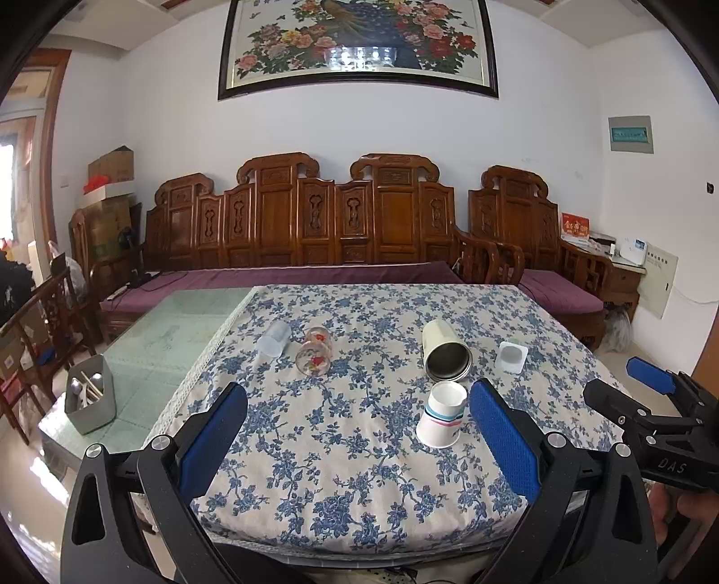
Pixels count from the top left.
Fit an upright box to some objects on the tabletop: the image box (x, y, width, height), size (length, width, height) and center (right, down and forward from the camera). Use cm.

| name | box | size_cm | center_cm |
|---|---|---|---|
| white paper cup | [416, 381, 51, 67] | [6.2, 5.2, 8.4] | [11.5, 18.2, 35.6] |

